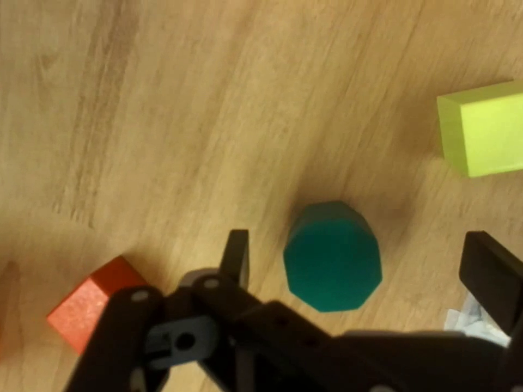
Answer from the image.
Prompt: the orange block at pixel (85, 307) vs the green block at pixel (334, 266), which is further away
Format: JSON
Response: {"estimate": "orange block"}

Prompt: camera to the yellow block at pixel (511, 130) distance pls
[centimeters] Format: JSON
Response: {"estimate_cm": 14.3}

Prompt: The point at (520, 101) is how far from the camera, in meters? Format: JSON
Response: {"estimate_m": 0.141}

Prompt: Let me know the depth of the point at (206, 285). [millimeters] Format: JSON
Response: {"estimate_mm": 114}

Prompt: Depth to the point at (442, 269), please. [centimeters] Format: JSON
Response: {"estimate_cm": 18.5}

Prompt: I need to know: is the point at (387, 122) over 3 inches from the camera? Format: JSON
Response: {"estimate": true}

